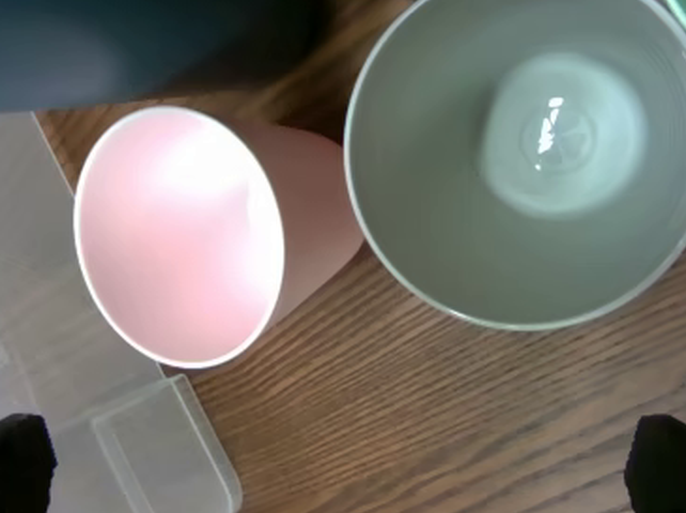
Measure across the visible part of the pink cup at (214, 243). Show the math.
Physical size ~ 7.0 cm
Opposite edges: (191, 367), (236, 127)
Apparent size = sqrt((236 - 191)**2 + (367 - 127)**2) = 244 px
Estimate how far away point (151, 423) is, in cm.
30.7
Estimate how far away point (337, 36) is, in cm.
22.9
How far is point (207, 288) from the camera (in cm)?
20.5
